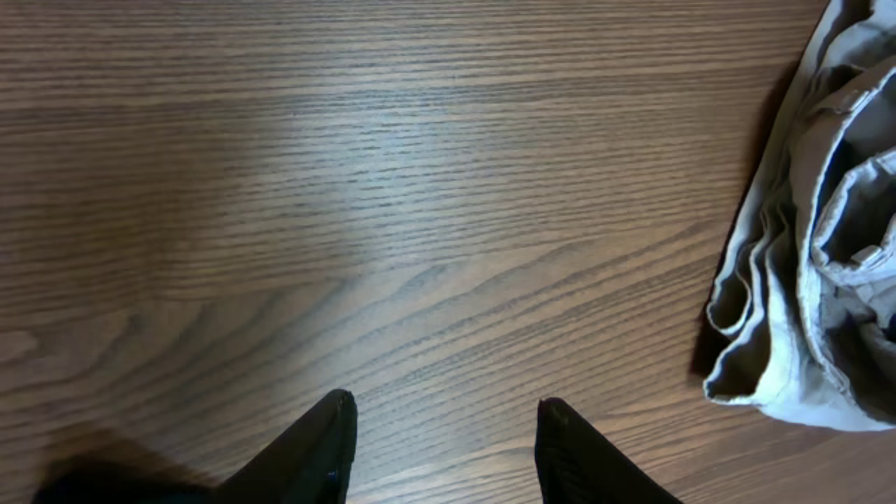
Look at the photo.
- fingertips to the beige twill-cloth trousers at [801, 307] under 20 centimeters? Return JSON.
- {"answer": false}
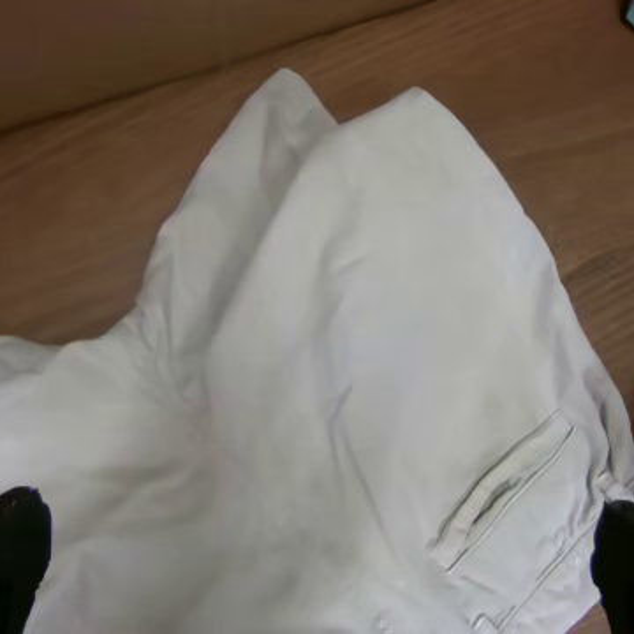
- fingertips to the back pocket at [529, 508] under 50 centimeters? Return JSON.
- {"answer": true}
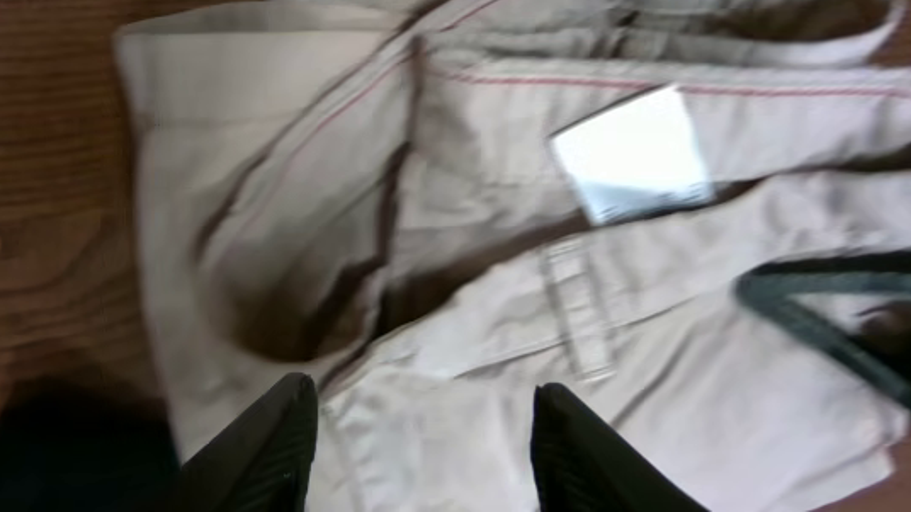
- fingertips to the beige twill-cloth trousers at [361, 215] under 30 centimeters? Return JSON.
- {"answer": true}
